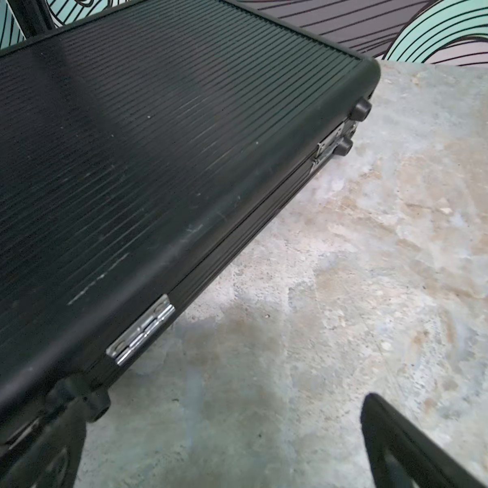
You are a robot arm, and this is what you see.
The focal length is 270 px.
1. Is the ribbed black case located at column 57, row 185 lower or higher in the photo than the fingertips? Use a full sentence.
The ribbed black case located at column 57, row 185 is higher in the photo.
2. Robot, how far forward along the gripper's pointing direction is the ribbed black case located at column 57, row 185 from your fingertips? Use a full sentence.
The approach-axis offset between the TCP and the ribbed black case located at column 57, row 185 is 75 millimetres.
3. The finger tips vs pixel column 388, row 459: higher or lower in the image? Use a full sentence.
In the image, the finger tips appear higher than pixel column 388, row 459.
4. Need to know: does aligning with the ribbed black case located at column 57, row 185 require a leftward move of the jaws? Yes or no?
Yes
